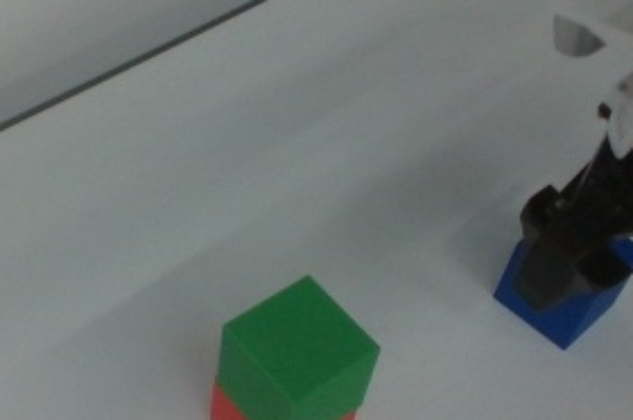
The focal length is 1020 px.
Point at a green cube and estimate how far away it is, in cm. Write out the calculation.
Position in the image: (297, 355)
Edges: (241, 408), (348, 318)
Size in the image = √((348 - 241)² + (408 - 318)²) = 140 px
Actual size ≈ 6.4 cm
Depth = focal length · actual size / size in the image = 1020 · 6.4 / 140 = 46.6 cm
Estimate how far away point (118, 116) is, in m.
0.68
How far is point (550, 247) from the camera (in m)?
0.52
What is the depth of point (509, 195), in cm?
65.4
